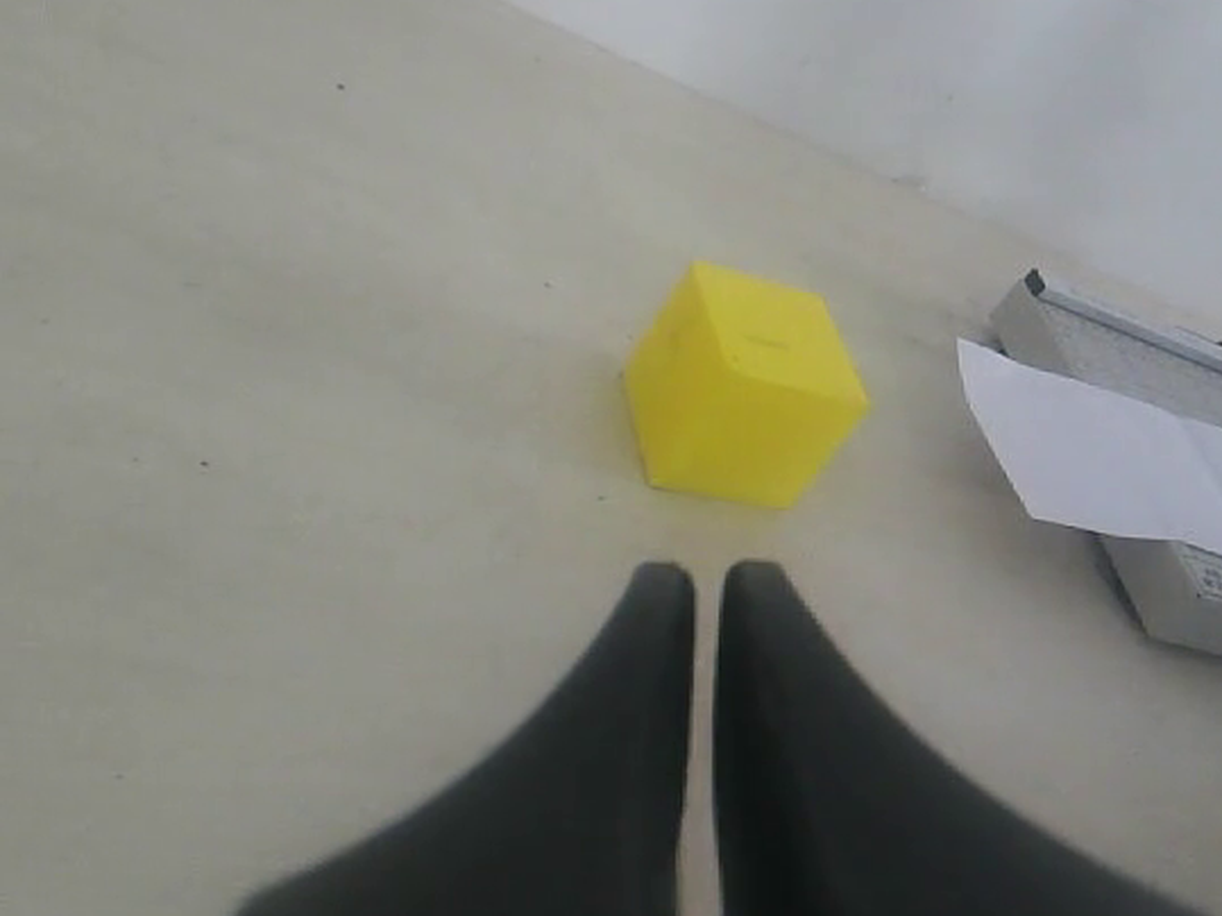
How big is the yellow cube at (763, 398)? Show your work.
Actual size ≈ 9.3 cm
Edge pixels: (627, 358), (855, 426)
Size in the image = sqrt((855 - 627)^2 + (426 - 358)^2) = 238 px
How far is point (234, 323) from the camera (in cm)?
35.5
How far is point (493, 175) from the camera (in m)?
0.494
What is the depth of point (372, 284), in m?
0.400
